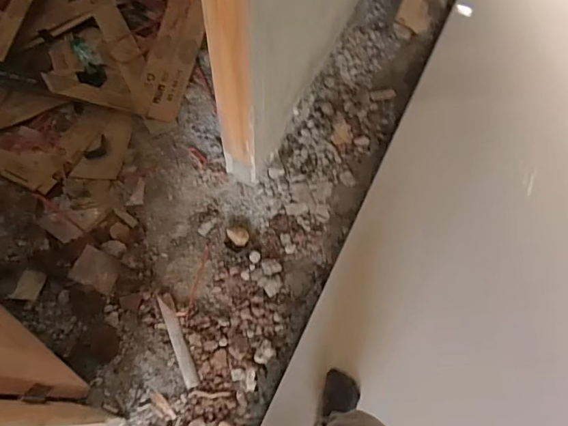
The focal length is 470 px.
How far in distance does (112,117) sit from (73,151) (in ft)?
0.552

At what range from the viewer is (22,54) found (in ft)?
5.255

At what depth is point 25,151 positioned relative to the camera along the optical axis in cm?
149.4

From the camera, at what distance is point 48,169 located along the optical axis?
147.7 cm

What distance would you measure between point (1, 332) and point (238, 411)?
0.613 meters

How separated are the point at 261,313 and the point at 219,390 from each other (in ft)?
0.773

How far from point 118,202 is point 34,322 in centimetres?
41.8

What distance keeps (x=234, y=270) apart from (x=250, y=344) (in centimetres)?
22.4

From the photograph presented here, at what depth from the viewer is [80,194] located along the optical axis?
1.479 meters

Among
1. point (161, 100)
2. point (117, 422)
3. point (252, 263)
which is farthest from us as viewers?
point (161, 100)

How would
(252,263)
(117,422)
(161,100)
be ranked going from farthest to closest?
(161,100) > (252,263) > (117,422)

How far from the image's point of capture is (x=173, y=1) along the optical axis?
5.502 ft

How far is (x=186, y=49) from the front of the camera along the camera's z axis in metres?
1.646

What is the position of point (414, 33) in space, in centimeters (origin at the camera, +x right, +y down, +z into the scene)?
(47.5, -65.7, 171.5)

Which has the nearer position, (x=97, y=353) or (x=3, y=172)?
(x=97, y=353)

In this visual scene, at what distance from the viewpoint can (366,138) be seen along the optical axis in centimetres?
155.6

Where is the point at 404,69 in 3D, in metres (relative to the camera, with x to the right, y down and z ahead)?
(0.430, -0.510, 1.676)

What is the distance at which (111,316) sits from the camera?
134.5 centimetres

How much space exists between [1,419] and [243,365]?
0.662 meters

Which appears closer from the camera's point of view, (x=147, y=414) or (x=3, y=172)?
(x=147, y=414)

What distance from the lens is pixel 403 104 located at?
164.6 centimetres

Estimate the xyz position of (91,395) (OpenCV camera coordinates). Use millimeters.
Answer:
(-507, 480, 1235)

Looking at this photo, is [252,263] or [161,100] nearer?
[252,263]
